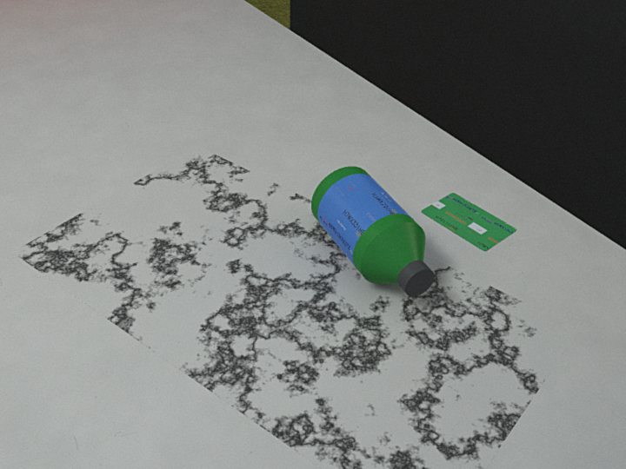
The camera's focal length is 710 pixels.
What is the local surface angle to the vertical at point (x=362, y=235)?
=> Roughly 39 degrees.
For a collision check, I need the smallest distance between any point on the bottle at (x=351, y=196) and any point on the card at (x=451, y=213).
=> Roughly 6 centimetres.
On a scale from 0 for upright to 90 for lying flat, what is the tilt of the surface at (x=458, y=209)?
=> Roughly 90 degrees.
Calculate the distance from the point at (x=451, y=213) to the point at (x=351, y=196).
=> Roughly 14 centimetres.
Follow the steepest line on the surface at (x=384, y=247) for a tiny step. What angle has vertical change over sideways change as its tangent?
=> Roughly 52 degrees.
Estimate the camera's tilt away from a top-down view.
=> Roughly 51 degrees.
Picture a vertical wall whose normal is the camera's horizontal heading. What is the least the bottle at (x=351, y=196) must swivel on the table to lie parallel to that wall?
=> Roughly 63 degrees.
